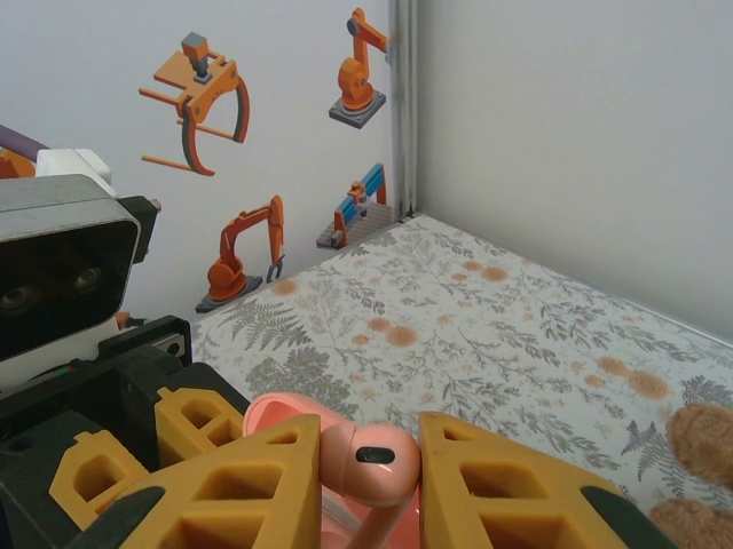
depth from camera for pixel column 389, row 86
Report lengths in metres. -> 0.816 m.
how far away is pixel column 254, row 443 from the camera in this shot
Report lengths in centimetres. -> 7.8 cm.
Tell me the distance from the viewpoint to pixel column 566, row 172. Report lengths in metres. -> 0.695 m.
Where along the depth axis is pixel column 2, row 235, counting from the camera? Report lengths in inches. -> 3.8 in.
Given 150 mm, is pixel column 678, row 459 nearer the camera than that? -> No.
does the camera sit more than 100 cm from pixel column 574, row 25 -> No.
